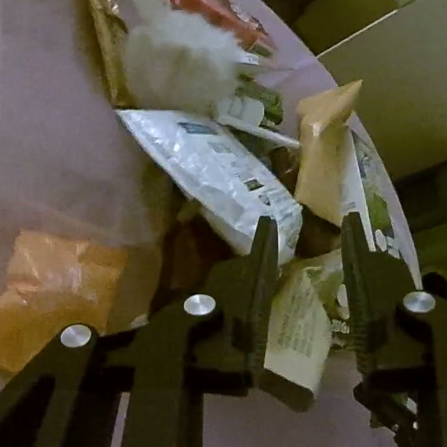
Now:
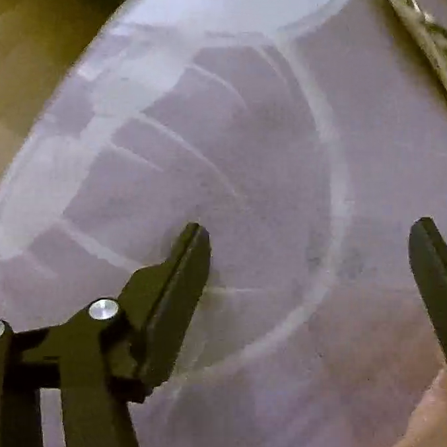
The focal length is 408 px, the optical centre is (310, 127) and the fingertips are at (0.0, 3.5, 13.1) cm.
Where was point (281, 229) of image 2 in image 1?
out of view
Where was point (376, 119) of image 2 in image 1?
[37, 72]
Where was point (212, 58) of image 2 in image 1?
out of view
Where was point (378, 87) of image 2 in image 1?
[48, 50]
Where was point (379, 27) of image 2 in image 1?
[71, 7]
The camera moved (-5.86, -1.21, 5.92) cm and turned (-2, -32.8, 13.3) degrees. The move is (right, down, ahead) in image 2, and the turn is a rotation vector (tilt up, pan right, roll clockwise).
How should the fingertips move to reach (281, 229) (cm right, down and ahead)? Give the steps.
Match in image 1: out of view, so can't triangulate
Depth by eye ≈ 13.7 cm
Right of the camera = (x − centre x) × depth ÷ focal length = (281 − 310) × 13.7 ÷ 408 = -1.0 cm
Down from the camera = (y − centre y) × depth ÷ focal length = (229 − 127) × 13.7 ÷ 408 = 3.4 cm
Offset = (right, down, depth) − fingertips = (-1.0, 3.4, 13.7) − (0.0, 3.5, 13.1) = (-1.0, -0.1, 0.6) cm
Would closing now pinch that exact spot? maybe
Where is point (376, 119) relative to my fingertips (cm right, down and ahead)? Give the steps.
Match in image 1: (37, 72)
Lens distortion: too large to triangulate
Depth by eye ≈ 17.4 cm
Right of the camera = (x − centre x) × depth ÷ focal length = (376 − 310) × 17.4 ÷ 408 = 2.8 cm
Down from the camera = (y − centre y) × depth ÷ focal length = (119 − 127) × 17.4 ÷ 408 = -0.3 cm
Offset = (right, down, depth) − fingertips = (2.8, -0.3, 17.4) − (0.0, 3.5, 13.1) = (2.8, -3.8, 4.3) cm
Would closing now pinch that exact spot? no
